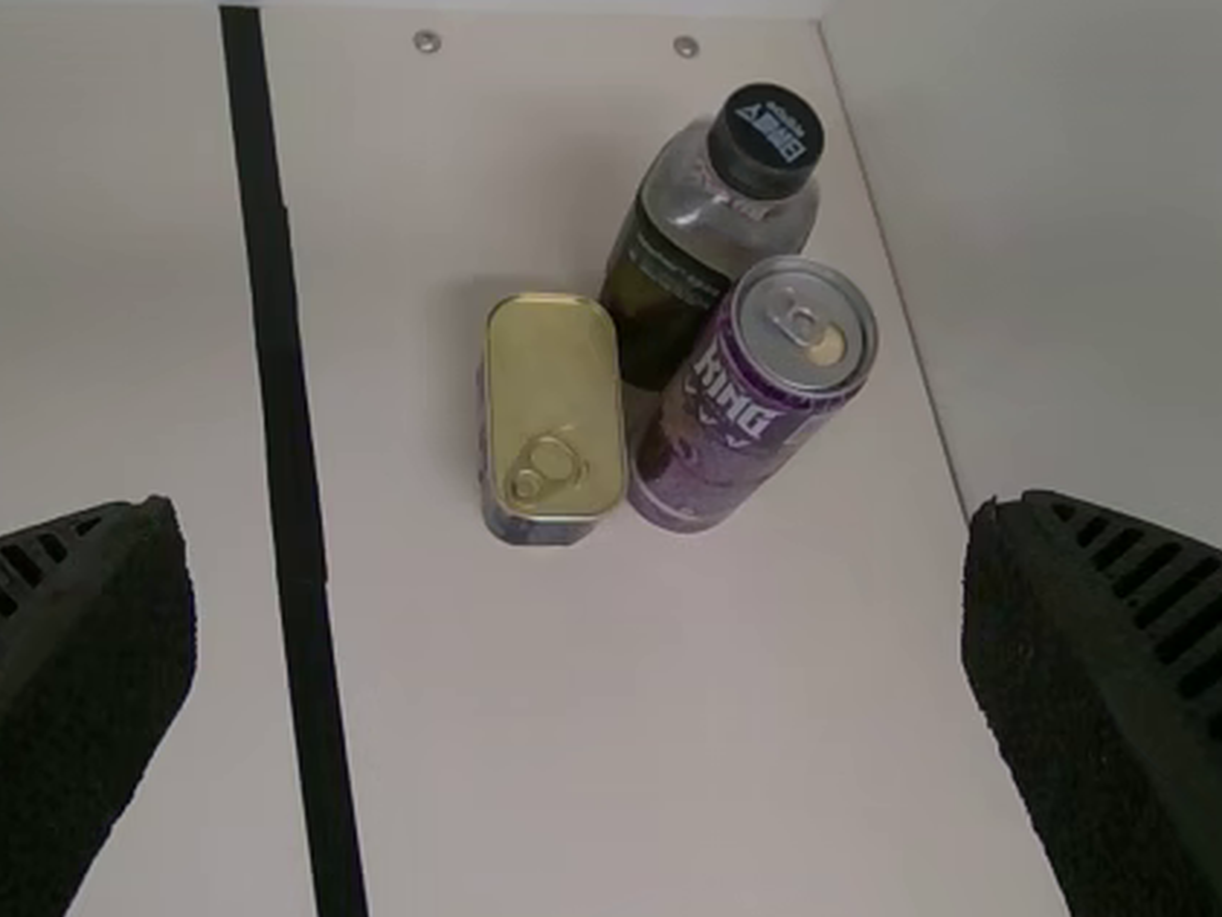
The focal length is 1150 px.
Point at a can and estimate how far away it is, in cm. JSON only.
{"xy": [785, 355], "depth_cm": 38.8}
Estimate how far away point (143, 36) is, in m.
0.534
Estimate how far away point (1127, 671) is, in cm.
8.0
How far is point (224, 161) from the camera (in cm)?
52.2
